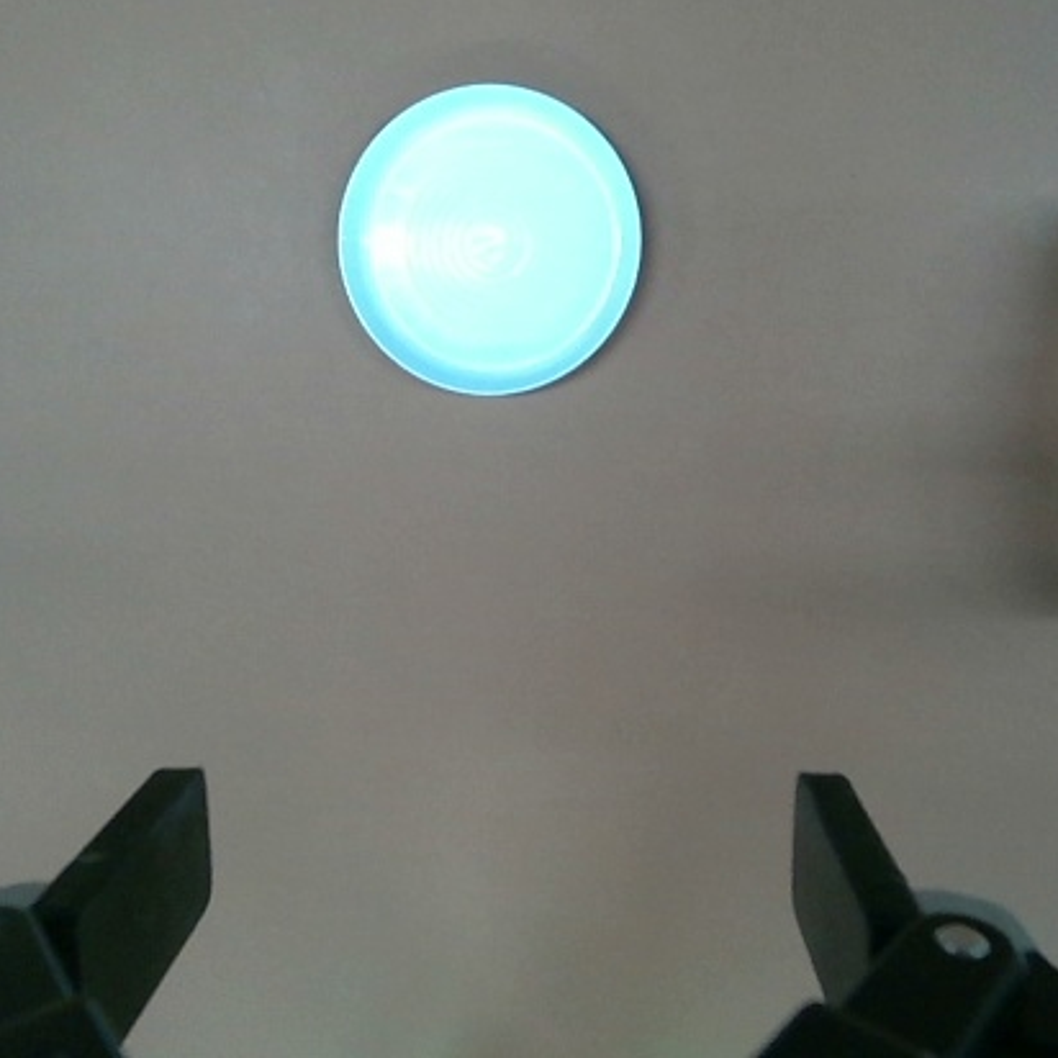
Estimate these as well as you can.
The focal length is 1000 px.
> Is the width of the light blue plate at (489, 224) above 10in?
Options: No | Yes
No
